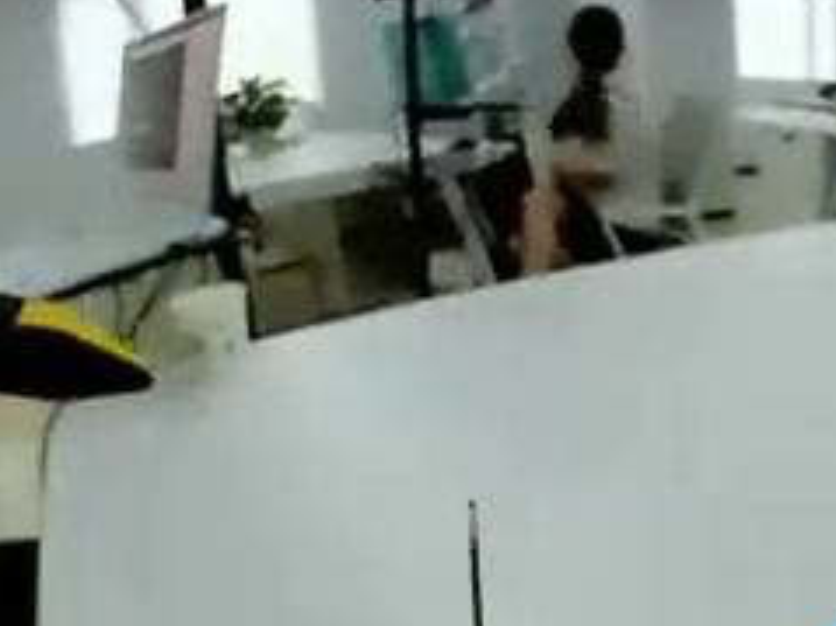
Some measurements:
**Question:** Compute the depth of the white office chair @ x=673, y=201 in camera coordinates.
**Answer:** 2328 millimetres

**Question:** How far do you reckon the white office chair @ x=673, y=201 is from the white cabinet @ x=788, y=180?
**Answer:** 1151 millimetres

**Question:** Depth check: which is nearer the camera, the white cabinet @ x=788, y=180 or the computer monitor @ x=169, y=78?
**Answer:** the computer monitor

